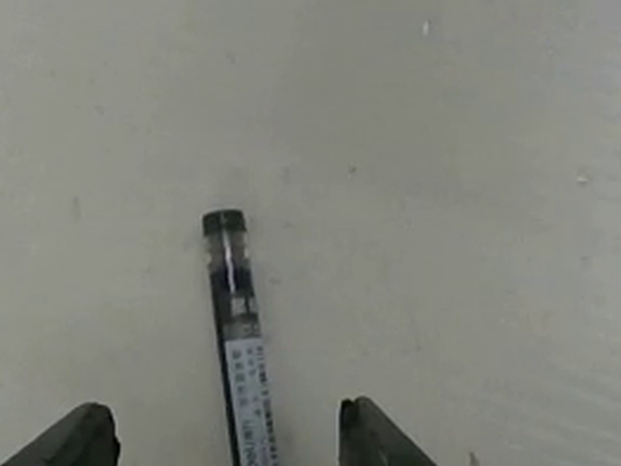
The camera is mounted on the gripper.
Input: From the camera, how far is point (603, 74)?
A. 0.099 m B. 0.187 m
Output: B. 0.187 m
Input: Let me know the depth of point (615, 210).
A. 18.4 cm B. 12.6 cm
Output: A. 18.4 cm
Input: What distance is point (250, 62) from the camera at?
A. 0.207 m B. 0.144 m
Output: A. 0.207 m
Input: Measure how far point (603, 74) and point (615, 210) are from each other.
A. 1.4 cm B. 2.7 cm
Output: B. 2.7 cm
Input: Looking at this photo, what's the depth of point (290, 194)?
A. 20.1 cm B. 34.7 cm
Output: A. 20.1 cm
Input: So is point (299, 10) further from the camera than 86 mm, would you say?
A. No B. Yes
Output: B. Yes
